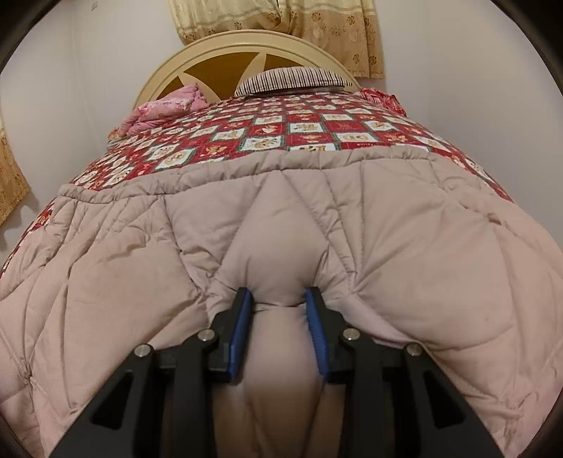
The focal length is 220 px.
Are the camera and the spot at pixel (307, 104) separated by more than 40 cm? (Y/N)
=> Y
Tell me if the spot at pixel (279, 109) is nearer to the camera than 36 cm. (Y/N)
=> N
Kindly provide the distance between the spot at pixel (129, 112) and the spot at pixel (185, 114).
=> Around 82.7 cm.
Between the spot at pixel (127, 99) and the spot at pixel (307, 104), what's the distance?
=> I get 153.1 cm.
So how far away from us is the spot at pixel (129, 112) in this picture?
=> That's 124.1 cm.
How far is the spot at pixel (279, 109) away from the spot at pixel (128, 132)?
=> Just about 95.8 cm.
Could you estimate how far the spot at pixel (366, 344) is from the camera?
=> Looks like 7.1 cm.
